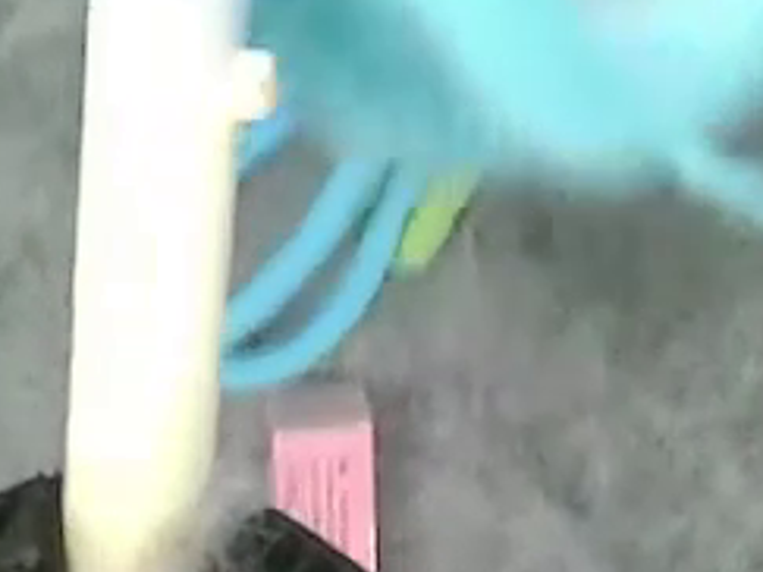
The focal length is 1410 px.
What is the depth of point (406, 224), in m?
0.216
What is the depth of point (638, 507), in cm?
23.8
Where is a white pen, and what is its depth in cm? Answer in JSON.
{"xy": [155, 180], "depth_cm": 11.1}
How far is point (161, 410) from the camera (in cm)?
11.7
